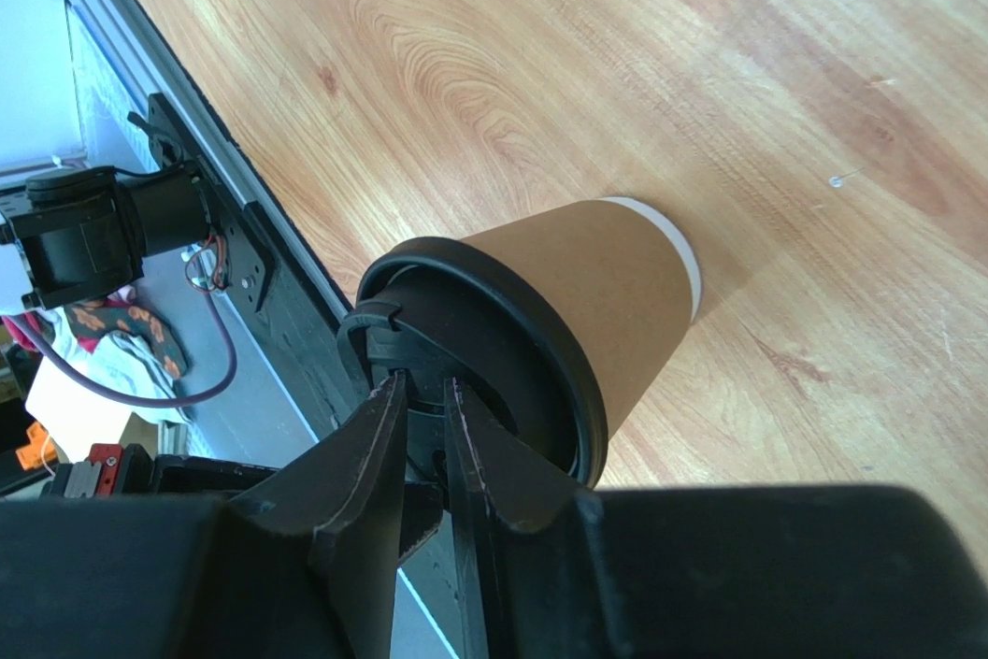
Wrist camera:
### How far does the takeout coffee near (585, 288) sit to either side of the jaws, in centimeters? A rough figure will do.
Right by 4 cm

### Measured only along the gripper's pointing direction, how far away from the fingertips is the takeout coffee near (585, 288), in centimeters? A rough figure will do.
3 cm

